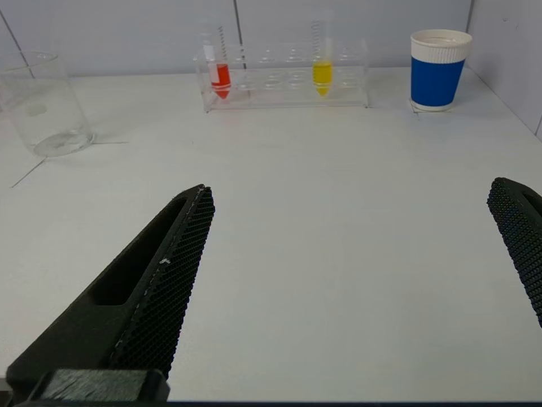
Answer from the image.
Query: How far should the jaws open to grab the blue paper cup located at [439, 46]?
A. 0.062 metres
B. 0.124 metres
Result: A
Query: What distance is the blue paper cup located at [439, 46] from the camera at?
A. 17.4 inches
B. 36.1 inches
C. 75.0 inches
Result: A
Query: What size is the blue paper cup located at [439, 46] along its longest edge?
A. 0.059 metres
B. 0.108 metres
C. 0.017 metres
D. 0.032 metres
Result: B
